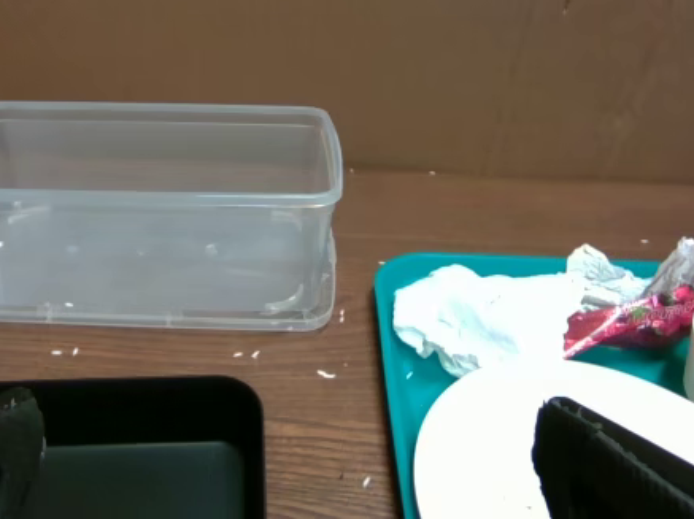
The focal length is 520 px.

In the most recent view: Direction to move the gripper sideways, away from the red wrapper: left.
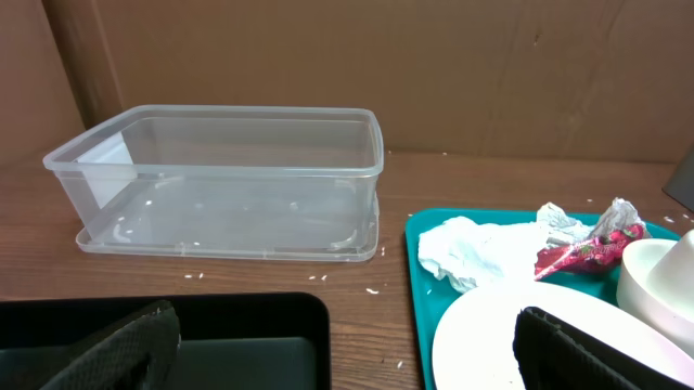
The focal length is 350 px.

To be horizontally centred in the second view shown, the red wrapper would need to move left.
